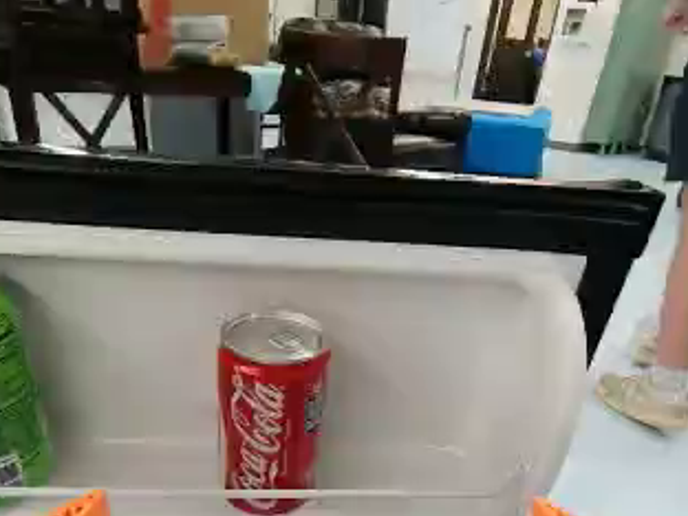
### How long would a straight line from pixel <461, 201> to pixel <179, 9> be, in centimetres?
around 239.8 cm

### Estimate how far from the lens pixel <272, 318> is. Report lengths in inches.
around 10.9 in

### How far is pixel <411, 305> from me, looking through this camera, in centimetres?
around 29.5 cm

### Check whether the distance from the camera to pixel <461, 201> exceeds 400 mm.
nope

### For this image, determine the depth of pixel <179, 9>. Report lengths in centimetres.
around 236.9 cm

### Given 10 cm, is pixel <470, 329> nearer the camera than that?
nope

